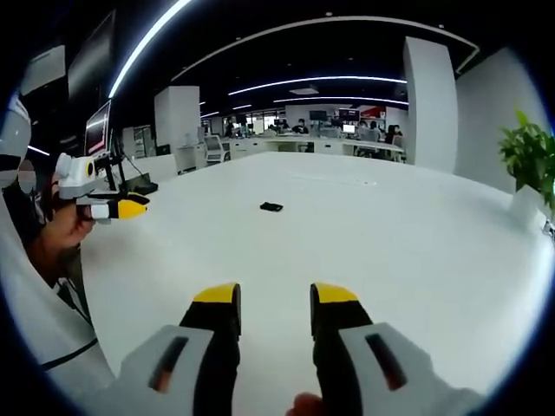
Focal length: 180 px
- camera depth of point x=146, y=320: 12 centimeters
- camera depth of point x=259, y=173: 62 centimeters
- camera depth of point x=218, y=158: 323 centimeters
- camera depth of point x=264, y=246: 24 centimeters
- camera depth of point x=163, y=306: 14 centimeters
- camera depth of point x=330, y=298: 8 centimeters
